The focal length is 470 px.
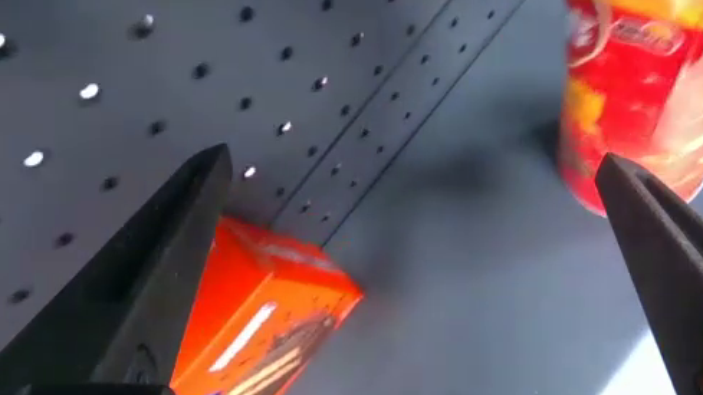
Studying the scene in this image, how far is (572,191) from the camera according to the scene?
0.758 feet

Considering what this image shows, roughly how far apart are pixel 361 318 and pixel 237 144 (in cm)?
12.0

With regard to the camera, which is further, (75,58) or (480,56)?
(480,56)

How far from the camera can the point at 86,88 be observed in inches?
5.51

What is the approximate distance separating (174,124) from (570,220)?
186 millimetres

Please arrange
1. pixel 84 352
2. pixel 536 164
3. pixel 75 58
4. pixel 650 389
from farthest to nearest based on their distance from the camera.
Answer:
pixel 536 164, pixel 650 389, pixel 75 58, pixel 84 352

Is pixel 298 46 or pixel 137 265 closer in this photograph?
pixel 137 265

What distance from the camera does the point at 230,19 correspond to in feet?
0.52

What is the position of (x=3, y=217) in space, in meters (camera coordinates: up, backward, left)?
(-0.006, -0.147, 0.105)

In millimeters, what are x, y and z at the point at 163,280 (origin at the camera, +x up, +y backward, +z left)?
(-15, -88, 34)

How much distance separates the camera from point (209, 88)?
16.8 cm

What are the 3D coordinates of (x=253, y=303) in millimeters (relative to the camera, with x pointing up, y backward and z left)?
(-40, -179, 36)

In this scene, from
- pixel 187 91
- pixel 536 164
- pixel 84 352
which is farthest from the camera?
pixel 536 164

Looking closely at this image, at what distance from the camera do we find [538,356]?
0.22m

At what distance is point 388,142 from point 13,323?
184mm

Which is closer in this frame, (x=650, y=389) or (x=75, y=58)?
(x=75, y=58)

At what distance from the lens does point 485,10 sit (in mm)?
254

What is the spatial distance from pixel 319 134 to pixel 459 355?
0.13 metres

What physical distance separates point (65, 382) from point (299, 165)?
165 millimetres

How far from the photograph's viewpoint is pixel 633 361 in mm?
202

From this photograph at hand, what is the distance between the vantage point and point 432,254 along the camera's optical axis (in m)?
0.25

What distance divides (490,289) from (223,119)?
15.2cm

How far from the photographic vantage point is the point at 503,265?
0.24m
